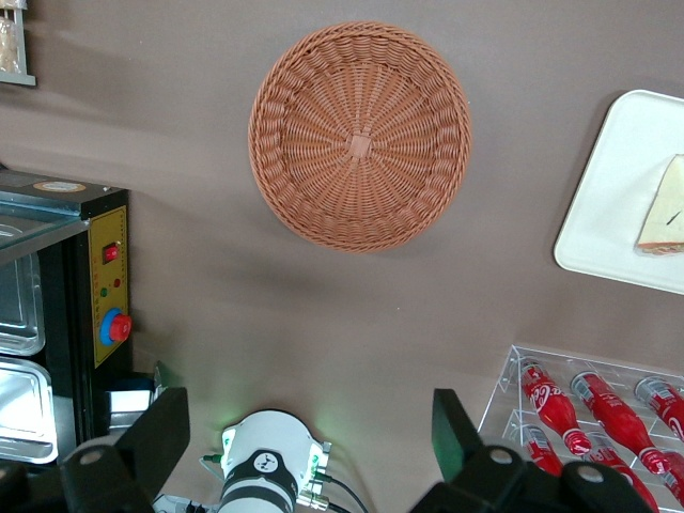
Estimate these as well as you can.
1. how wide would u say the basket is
about 11.4 inches
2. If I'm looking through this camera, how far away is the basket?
about 22.7 inches
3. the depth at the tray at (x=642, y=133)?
about 22.8 inches
